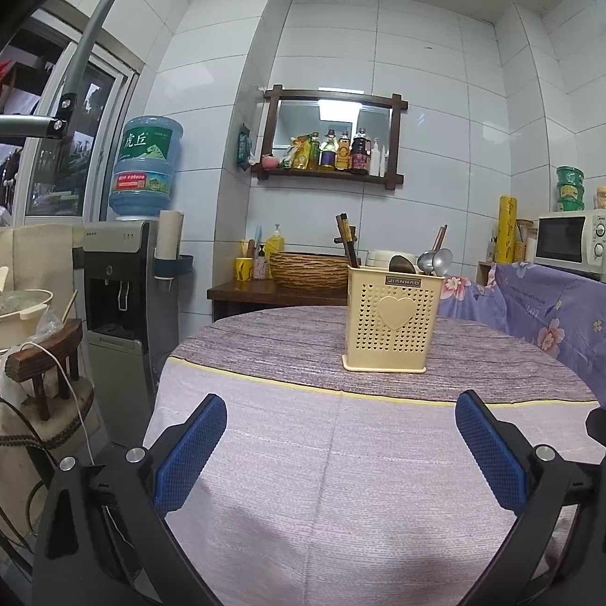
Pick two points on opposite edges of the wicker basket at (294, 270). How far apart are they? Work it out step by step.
Physical size ≈ 13.7 cm
Opposite edges: (307, 290), (309, 253)
Size in pixels = √((309 − 307)² + (290 − 253)²) = 37 px
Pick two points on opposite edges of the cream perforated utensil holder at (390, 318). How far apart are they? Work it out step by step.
Physical size ≈ 13.4 cm
Opposite edges: (346, 318), (434, 324)
Size in pixels = √((434 − 346)² + (324 − 318)²) = 88 px
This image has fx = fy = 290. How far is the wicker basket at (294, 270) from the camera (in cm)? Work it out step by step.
Distance from the camera = focal length × physical size / size in pixels = 290 × 13.7 / 37 = 107.4 cm
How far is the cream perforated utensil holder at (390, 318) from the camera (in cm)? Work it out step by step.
Distance from the camera = focal length × physical size / size in pixels = 290 × 13.4 / 88 = 44.2 cm
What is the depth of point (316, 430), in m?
0.275
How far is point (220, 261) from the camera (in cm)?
111.0
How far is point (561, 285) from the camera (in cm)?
80.6
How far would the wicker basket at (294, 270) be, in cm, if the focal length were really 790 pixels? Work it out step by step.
Distance from the camera = focal length × physical size / size in pixels = 790 × 13.7 / 37 = 292.5 cm
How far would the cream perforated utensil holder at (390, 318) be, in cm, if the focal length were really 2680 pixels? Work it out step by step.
Distance from the camera = focal length × physical size / size in pixels = 2680 × 13.4 / 88 = 408.1 cm
